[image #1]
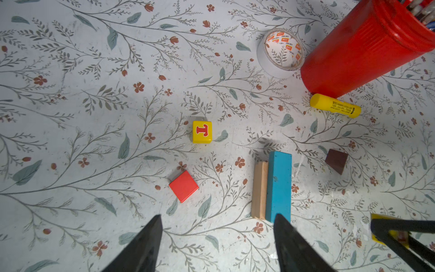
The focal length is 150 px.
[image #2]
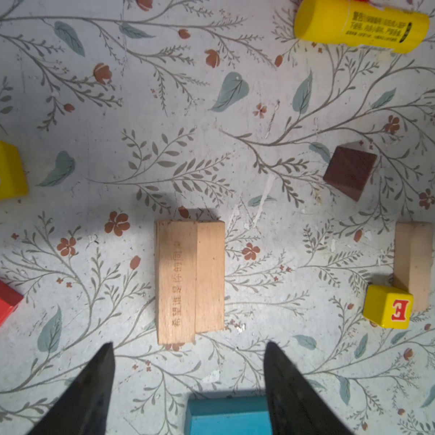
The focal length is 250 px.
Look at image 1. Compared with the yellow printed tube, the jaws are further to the left in the image.
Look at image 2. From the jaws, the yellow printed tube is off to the right as seen in the photo.
